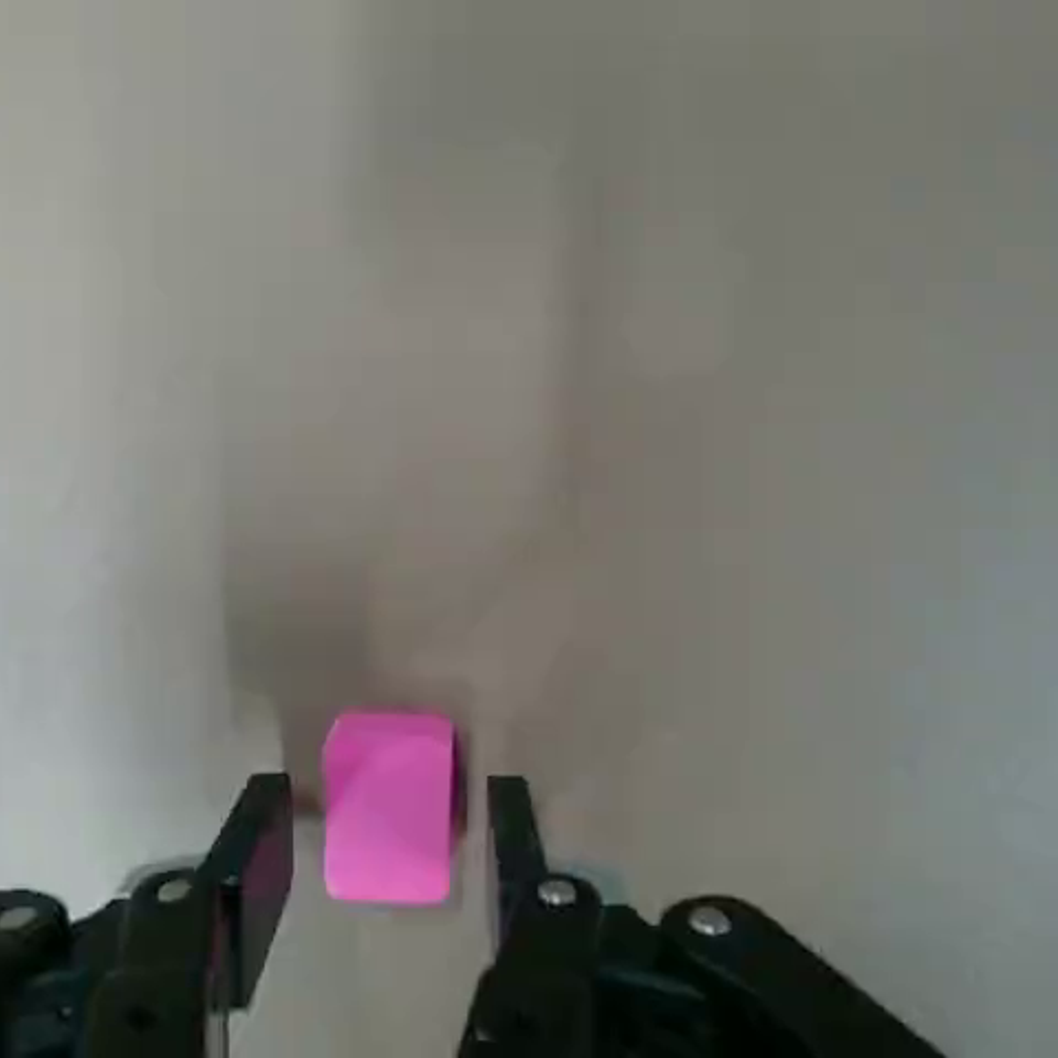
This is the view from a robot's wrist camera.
(1) please estimate depth for the small pink block at pixel column 391, row 761
A rough figure will do.
Solution: approx. 15 cm
(2) How wide is the small pink block at pixel column 391, row 761, so I know how far to open the claw? A rough figure will do.
Solution: approx. 2 cm
(3) Sanity check: how long is the small pink block at pixel column 391, row 761 really? A rough figure will do.
Solution: approx. 3 cm
